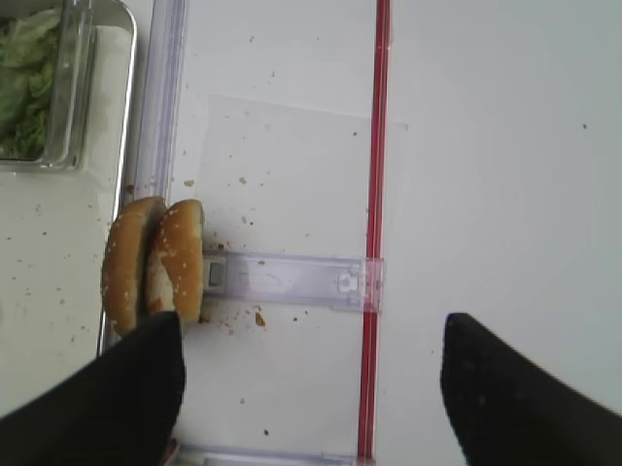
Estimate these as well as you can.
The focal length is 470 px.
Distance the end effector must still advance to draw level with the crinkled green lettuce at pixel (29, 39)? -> It's 283mm.
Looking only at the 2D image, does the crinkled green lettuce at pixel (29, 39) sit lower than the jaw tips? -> No.
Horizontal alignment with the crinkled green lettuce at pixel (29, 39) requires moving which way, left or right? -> Confirmed: left.
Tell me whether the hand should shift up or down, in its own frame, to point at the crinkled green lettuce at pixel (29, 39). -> Shift up.
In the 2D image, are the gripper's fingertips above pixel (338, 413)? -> Yes.
